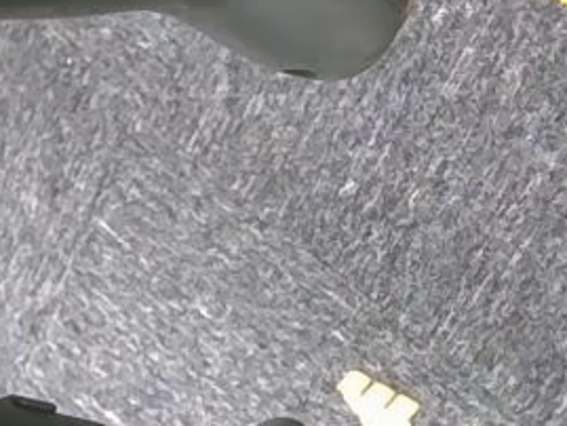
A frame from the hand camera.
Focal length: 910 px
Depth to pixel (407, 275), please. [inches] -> 31.8 in.
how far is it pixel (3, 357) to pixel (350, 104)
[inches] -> 22.1 in.
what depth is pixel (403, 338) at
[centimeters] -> 81.7 cm.
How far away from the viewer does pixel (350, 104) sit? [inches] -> 32.4 in.
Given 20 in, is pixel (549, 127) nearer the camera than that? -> No.
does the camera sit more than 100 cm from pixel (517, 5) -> No.
